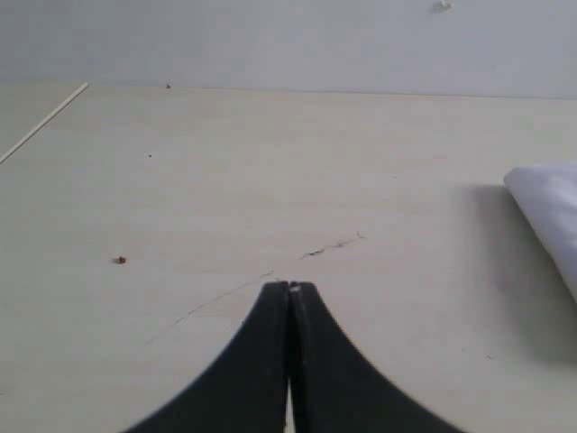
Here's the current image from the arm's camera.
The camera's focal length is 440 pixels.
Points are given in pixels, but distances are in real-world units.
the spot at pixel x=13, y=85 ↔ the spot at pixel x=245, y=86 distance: 34.5 cm
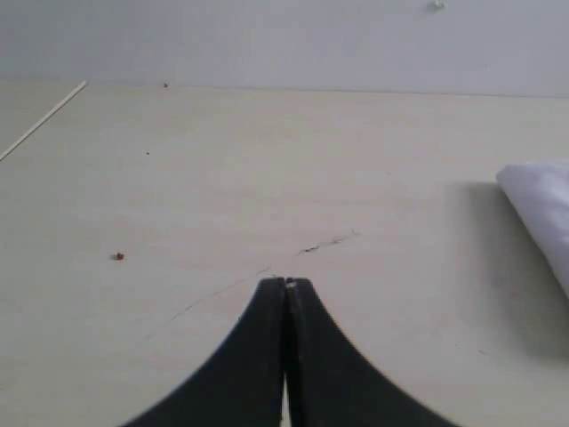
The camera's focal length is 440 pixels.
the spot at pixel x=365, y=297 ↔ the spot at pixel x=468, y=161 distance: 24.5 cm
